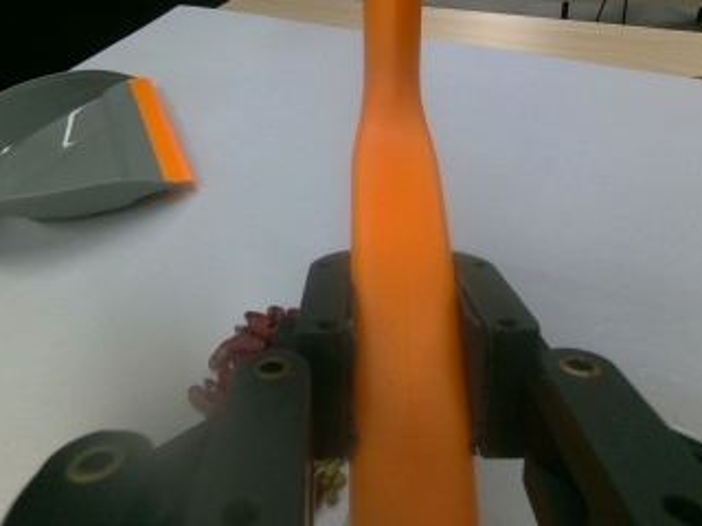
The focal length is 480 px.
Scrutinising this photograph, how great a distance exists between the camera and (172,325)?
233 mm

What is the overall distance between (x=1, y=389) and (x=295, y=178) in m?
0.186

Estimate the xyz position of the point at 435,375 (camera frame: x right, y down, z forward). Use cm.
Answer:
(1.4, 1.9, 8.1)

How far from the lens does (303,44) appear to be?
42.2 cm

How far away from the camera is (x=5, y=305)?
0.269m

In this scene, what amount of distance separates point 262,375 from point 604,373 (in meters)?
0.048

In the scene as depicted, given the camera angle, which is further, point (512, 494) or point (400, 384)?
point (512, 494)

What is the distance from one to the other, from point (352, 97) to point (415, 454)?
1.011 ft

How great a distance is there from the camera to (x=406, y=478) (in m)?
0.073

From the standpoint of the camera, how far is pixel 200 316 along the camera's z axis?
234mm

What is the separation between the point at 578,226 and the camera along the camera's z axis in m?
0.224

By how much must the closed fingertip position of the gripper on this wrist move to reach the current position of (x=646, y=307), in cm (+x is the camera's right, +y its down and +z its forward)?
(10.8, 1.2, 7.7)

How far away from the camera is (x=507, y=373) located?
0.075 meters

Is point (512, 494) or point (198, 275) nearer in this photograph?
point (512, 494)

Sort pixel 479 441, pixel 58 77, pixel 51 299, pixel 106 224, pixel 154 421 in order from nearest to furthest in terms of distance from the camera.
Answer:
pixel 479 441
pixel 154 421
pixel 51 299
pixel 106 224
pixel 58 77

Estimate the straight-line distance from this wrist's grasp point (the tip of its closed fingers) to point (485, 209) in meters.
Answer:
0.147

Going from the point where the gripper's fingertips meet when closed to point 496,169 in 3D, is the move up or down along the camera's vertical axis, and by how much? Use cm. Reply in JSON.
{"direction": "up", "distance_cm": 5.8}

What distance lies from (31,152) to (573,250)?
1.309 ft

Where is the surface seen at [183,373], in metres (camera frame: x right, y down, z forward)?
(-0.075, 0.049, 0.213)

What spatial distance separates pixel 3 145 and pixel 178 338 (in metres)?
0.279

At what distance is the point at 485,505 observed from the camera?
0.507 feet

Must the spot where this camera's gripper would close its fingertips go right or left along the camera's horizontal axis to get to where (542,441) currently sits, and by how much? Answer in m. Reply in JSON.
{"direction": "right", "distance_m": 0.017}

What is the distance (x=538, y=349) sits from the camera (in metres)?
0.074

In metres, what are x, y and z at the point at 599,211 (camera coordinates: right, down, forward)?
(0.120, -0.025, 0.227)

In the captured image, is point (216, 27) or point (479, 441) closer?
point (479, 441)

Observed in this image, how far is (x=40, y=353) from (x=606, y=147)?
1.027 ft

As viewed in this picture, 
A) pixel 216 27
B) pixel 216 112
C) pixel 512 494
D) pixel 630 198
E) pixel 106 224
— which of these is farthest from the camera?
pixel 216 27
